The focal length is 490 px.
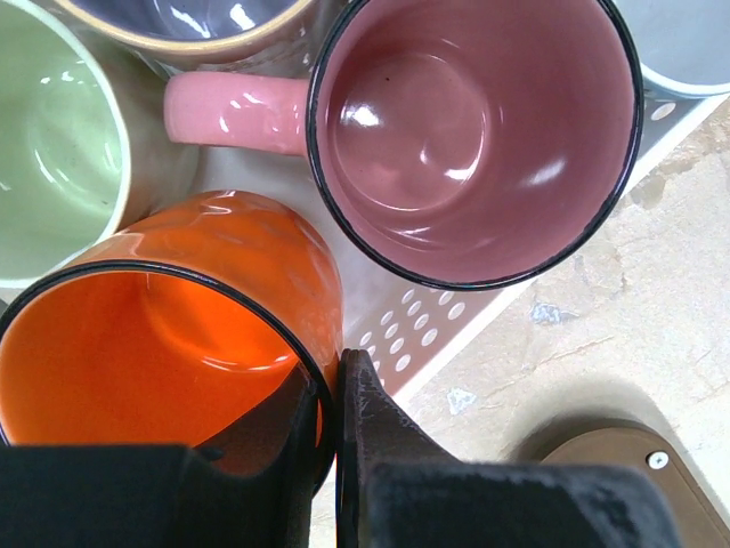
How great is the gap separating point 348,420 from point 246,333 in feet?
0.317

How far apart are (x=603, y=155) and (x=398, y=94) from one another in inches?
3.89

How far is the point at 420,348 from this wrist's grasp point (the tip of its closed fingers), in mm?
53

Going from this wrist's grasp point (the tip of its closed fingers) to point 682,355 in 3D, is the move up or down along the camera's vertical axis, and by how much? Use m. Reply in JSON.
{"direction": "down", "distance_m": 0.022}

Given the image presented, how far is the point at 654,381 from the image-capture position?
292 millimetres

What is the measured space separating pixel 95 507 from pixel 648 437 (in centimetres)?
30.6

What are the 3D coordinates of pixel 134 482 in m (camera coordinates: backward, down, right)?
(-0.033, 0.014, -0.016)

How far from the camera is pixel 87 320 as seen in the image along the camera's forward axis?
0.478ft

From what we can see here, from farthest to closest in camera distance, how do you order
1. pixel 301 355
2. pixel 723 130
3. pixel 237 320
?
pixel 723 130 → pixel 237 320 → pixel 301 355

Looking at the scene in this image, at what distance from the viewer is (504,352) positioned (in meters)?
0.279

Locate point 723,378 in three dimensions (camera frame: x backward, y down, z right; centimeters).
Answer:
(-29.5, 6.4, 21.9)

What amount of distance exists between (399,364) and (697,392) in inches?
8.59

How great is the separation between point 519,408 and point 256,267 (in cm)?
22.4

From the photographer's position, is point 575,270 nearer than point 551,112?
No

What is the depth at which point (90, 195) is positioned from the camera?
223mm

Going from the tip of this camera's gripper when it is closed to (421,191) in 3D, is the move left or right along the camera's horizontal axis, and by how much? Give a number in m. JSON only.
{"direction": "right", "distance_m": 0.031}

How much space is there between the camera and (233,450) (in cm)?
7.6

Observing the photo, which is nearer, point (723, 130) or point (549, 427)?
point (723, 130)

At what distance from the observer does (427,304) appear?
214 mm

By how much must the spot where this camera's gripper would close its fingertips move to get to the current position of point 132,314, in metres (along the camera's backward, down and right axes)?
(-0.020, -0.012, -0.072)

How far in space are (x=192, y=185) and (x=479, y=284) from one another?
6.35 inches

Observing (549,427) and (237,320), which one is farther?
(549,427)

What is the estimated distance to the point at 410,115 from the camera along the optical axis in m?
0.205

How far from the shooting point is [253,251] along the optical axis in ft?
0.415

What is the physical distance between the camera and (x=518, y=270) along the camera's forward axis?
13.4 cm

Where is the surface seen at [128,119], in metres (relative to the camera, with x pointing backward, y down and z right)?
(-0.141, -0.045, -0.068)

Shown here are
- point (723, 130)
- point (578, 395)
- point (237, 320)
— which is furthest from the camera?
point (578, 395)
